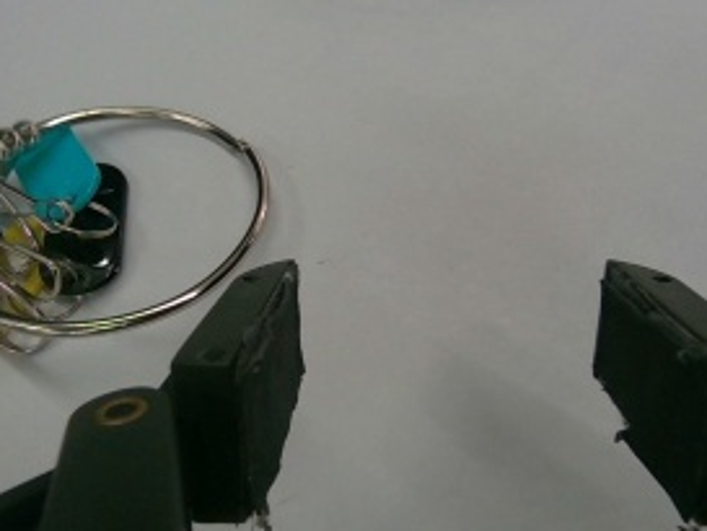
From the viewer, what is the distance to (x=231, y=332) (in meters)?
0.076

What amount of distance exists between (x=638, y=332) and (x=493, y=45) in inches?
5.52

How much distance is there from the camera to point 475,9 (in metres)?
0.204

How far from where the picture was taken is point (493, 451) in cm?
13.2

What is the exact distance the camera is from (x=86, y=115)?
19.6cm

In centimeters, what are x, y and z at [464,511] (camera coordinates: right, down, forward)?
(2.6, 5.6, 12.7)

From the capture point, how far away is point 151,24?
0.722 ft

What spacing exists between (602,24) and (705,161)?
65 millimetres

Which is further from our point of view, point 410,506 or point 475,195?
point 475,195

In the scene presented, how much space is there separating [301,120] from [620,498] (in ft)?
0.470

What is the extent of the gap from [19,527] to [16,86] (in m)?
0.195

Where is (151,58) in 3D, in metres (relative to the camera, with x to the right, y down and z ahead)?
(-0.073, -0.075, 0.211)

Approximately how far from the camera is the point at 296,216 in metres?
0.171

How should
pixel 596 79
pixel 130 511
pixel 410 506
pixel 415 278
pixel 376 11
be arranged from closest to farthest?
1. pixel 130 511
2. pixel 410 506
3. pixel 415 278
4. pixel 596 79
5. pixel 376 11

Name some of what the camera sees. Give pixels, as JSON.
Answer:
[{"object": "big metal key ring", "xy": [86, 224]}]

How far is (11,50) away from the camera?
0.728 ft

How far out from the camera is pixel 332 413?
0.142 meters

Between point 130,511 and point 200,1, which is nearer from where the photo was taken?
point 130,511
